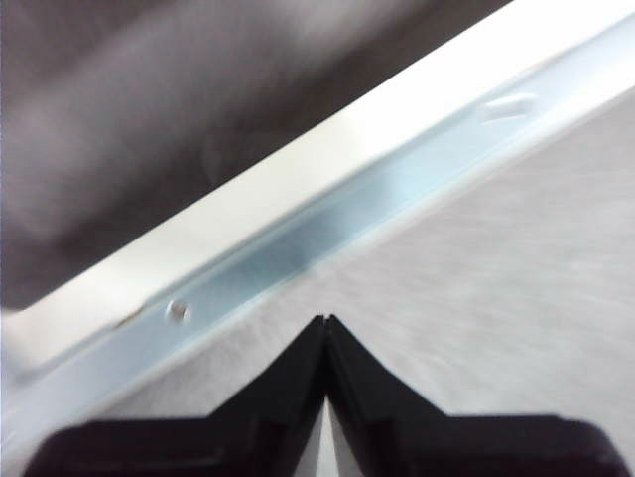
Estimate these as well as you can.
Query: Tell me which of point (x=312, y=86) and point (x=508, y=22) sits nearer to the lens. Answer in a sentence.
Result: Point (x=508, y=22) is closer.
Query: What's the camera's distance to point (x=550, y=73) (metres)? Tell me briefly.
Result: Somewhere near 0.135 metres.
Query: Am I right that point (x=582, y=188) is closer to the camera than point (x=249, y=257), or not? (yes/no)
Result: no
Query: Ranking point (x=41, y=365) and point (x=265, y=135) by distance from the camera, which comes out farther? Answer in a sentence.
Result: Point (x=265, y=135) is the farther one.
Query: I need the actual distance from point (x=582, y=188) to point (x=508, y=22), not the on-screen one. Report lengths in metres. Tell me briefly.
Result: Looks like 0.093 metres.
